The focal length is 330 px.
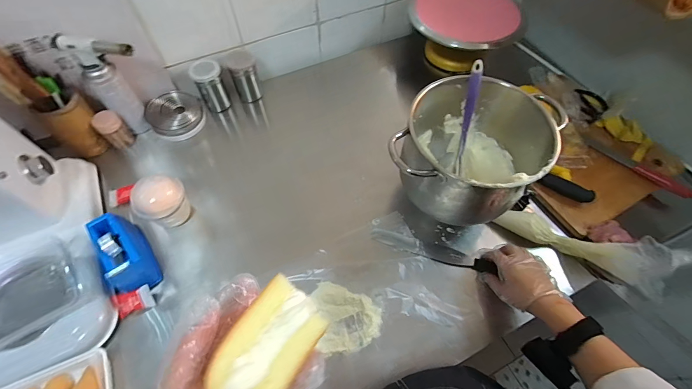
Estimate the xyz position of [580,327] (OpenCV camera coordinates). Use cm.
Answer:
(33.2, 18.8, 46.0)

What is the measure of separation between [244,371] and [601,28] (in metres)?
0.908

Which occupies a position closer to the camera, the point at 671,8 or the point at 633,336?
the point at 671,8

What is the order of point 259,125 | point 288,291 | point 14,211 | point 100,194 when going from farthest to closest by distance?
point 259,125 → point 100,194 → point 14,211 → point 288,291

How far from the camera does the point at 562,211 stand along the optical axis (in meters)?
0.659

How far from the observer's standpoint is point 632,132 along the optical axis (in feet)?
2.408

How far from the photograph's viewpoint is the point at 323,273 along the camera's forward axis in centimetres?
60.9

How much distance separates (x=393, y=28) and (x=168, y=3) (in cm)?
57.8

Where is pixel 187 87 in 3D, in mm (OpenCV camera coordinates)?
(-387, -259, 791)

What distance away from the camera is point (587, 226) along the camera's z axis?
25.36 inches

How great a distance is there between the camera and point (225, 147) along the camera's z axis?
36.89 inches

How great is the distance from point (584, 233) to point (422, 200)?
0.339m

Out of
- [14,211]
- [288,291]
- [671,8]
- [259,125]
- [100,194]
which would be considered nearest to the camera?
[288,291]

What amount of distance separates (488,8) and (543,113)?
54.4 centimetres

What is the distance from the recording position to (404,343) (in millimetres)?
554

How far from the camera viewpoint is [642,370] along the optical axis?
392 mm

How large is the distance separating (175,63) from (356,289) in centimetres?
64.6

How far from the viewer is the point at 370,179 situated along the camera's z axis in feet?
2.708

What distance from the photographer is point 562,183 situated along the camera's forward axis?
669 millimetres

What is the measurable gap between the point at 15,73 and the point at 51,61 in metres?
0.075

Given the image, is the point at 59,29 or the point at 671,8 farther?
the point at 59,29

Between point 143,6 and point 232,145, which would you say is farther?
point 232,145

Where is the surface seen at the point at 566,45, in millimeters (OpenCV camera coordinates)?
(558, -375, 821)
